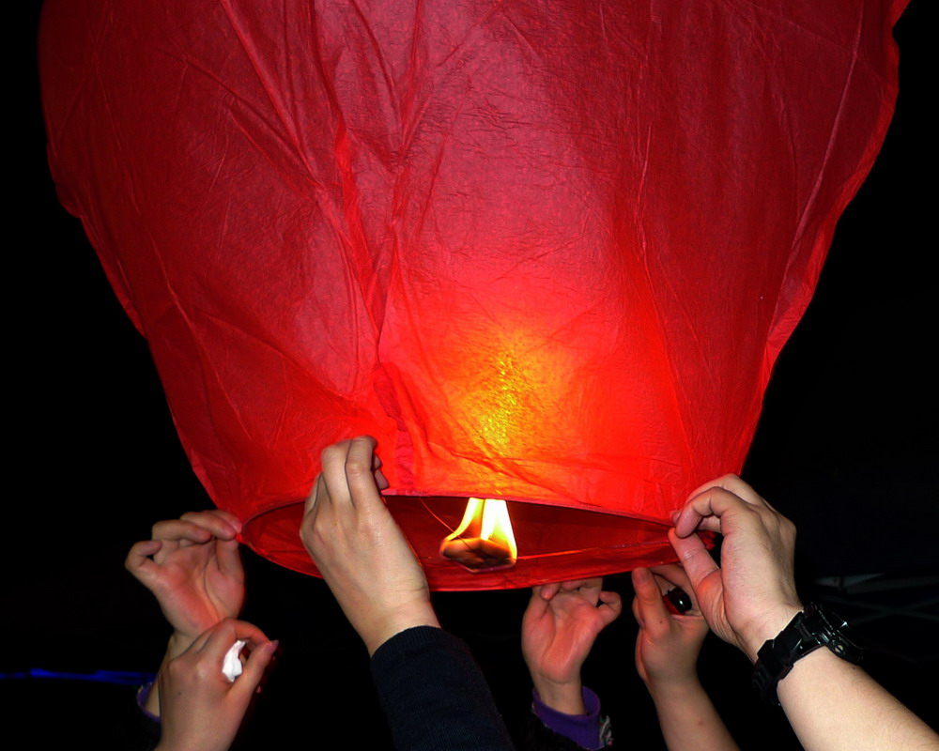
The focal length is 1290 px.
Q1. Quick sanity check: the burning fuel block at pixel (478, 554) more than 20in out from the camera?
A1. Yep.

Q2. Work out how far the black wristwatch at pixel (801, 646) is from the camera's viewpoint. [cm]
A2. 89.0cm.

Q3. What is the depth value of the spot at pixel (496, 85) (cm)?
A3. 83.9cm.

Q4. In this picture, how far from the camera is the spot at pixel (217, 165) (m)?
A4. 0.892m.

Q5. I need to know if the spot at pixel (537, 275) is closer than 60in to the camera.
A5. Yep.

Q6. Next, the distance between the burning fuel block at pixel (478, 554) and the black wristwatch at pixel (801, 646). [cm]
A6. 24.8cm.

